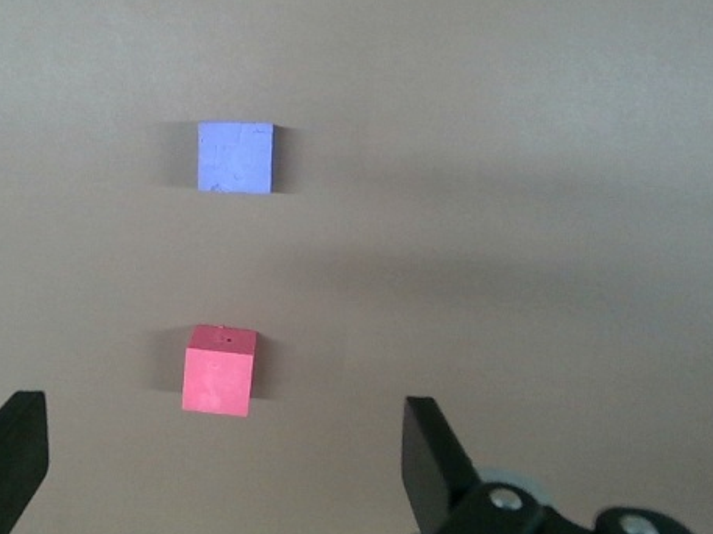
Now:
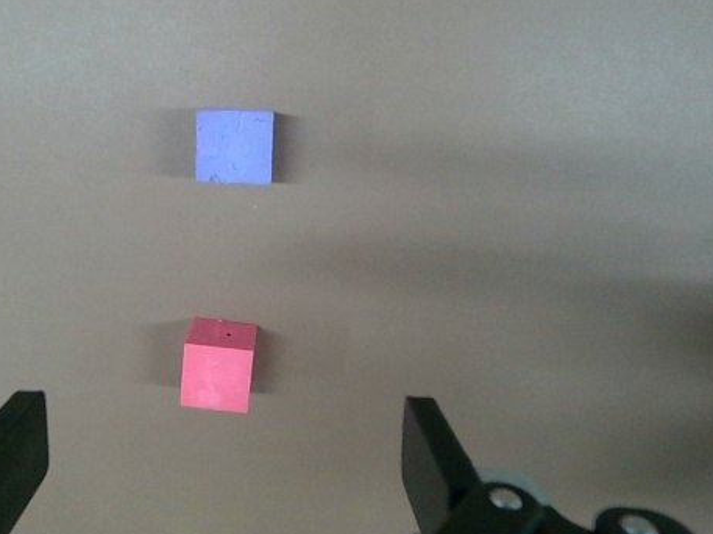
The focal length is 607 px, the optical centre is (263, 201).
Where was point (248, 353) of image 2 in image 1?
[249, 358]
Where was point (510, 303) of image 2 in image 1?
[503, 310]
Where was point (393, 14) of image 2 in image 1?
[387, 31]
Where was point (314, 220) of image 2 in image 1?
[312, 229]
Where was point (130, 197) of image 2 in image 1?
[134, 207]
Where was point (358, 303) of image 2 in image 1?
[355, 310]
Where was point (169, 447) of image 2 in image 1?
[170, 452]
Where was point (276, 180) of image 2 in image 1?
[275, 190]
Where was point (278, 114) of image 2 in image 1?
[277, 126]
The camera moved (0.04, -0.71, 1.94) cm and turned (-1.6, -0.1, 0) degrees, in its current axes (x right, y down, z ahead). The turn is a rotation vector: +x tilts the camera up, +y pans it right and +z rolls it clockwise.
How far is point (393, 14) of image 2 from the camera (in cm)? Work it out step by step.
Same point in image 1: (387, 31)
Lens distortion: small
Without the rotation = (387, 31) rotated by (1.6, 0.1, 0) degrees = (389, 13)
Disparity in x = 389 - 393 = -4 px, too small to triangulate
Estimated depth ≈ 52.2 cm
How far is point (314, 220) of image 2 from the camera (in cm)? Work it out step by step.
Same point in image 1: (312, 229)
Lens distortion: small
Without the rotation = (312, 229) rotated by (1.6, 0.1, 0) degrees = (313, 212)
Disparity in y = 212 - 220 = -8 px, too small to triangulate
Estimated depth ≈ 55.6 cm
